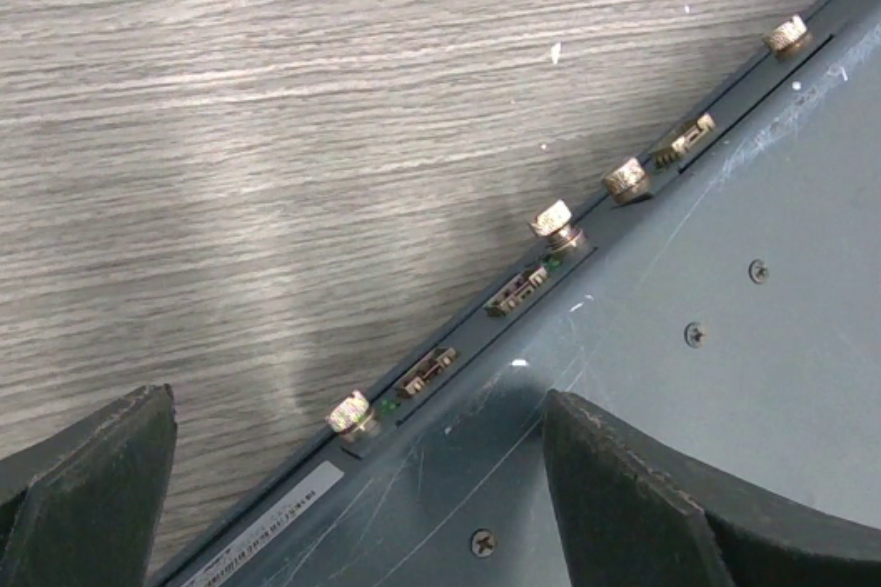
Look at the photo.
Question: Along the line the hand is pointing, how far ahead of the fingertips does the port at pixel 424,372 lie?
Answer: 15 mm

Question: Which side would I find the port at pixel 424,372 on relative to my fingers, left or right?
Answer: Right

